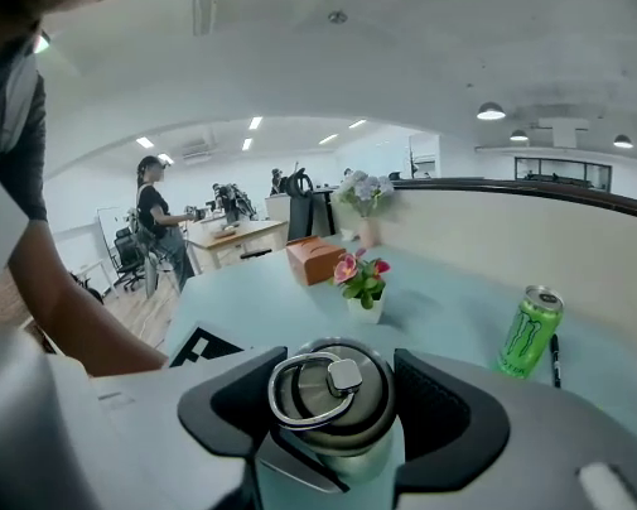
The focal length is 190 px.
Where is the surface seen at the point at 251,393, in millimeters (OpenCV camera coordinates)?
(-32, 62, 73)

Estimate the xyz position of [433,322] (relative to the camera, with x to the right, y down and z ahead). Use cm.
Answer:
(22.7, 13.7, 32.4)

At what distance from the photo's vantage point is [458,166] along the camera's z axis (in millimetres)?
4267

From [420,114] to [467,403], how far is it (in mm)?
4642

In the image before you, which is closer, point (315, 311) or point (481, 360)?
point (481, 360)

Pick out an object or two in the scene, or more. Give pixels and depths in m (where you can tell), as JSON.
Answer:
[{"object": "pen", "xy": [555, 362]}, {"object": "orange box", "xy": [315, 258], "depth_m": 0.562}, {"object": "steel lid", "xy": [332, 400], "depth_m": 0.076}, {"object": "small flower pot", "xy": [365, 285], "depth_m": 0.317}]

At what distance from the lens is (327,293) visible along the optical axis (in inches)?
20.11

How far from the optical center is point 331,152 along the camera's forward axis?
212.38 inches

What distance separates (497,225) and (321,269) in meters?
0.51

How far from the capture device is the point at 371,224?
773mm

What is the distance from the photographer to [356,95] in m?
2.49

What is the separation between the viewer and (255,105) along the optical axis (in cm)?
218.0

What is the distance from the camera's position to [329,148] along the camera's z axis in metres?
5.38

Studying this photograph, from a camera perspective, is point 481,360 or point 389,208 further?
point 389,208

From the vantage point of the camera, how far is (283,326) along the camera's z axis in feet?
1.35

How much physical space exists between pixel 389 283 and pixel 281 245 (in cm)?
158.0

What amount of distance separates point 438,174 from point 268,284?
5.33m

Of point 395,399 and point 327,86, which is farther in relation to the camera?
point 327,86
